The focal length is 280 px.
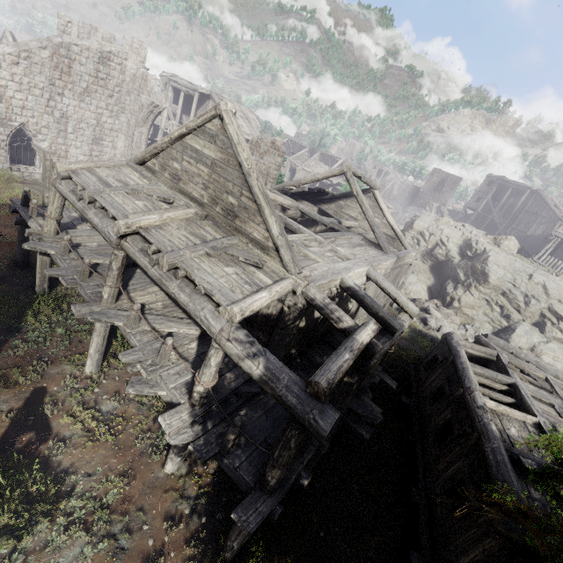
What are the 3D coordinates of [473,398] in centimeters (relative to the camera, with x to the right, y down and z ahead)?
(633, 384, 927)

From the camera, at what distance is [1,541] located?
566 centimetres

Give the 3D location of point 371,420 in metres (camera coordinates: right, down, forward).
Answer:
(2.53, 3.89, 7.91)

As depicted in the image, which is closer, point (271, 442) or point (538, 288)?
point (271, 442)

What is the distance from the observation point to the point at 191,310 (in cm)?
645

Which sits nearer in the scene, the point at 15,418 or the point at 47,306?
the point at 15,418

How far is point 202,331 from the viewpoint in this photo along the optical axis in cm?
867

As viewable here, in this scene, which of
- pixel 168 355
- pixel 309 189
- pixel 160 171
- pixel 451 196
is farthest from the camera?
pixel 451 196

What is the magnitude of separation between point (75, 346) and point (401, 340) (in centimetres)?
1721

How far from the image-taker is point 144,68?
22.4 m

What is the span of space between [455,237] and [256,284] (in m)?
25.5

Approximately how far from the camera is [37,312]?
10.8m

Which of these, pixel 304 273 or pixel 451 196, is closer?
pixel 304 273

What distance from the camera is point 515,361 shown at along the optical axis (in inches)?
512

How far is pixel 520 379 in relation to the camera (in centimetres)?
1145

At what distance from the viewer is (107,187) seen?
29.2 feet

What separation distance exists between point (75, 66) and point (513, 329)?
36.5 m

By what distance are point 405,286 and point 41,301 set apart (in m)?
23.4

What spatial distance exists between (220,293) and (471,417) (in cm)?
855

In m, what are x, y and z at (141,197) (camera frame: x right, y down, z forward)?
(-4.56, -2.73, 9.16)

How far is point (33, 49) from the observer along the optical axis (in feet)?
58.4

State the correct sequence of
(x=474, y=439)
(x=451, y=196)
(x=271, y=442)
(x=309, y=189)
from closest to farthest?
(x=271, y=442)
(x=474, y=439)
(x=309, y=189)
(x=451, y=196)

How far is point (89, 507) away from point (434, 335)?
2006 centimetres
